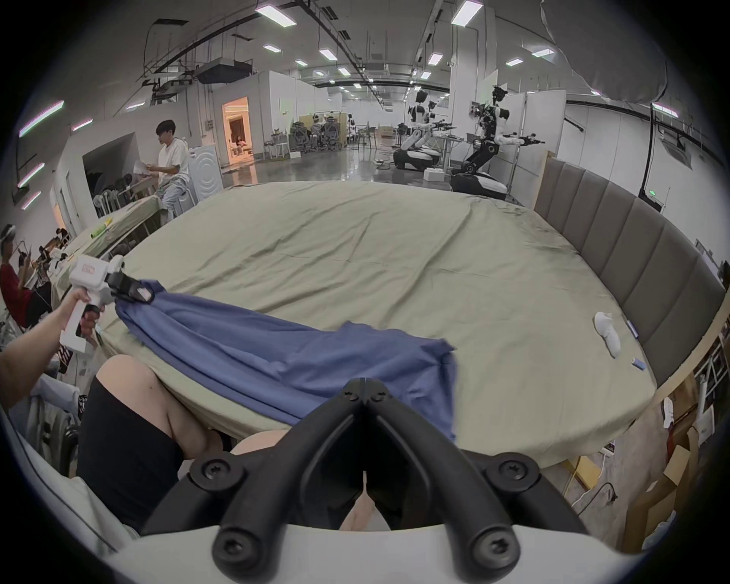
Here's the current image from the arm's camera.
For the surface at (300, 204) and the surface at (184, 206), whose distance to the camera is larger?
The surface at (184, 206)
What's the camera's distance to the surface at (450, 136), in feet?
Roughly 9 ft
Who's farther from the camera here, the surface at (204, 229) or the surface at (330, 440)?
The surface at (204, 229)
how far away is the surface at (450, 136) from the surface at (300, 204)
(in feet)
Roughly 11 ft
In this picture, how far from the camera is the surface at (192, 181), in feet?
Roughly 6 ft
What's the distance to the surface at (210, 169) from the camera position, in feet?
Roughly 7 ft
